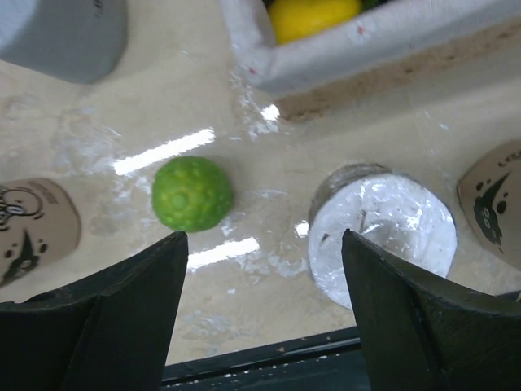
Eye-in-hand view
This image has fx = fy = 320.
If you cut the photo vertically between the tan paper-wrapped roll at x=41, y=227 and the green fruit at x=192, y=195, would the green fruit at x=192, y=195 be on the left-hand piece?
Answer: no
If the gripper moves right in the camera's view, relative to the tan paper-wrapped roll is it heading away from it or toward it?
Answer: away from it
From the camera's view, which way would the green fruit at x=192, y=195 have to be slid to move it away from the gripper, left or right?
Answer: left
